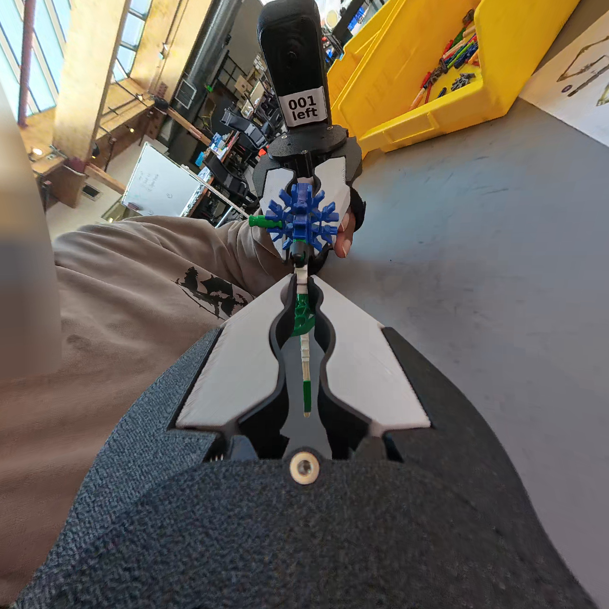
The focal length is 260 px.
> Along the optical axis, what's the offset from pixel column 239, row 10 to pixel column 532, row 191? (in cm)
-471.2
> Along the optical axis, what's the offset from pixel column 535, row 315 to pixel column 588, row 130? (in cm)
2.9
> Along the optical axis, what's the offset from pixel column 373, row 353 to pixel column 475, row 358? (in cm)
9.8
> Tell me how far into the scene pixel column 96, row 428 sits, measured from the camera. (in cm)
25.8
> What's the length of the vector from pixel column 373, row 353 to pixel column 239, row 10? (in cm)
756.5
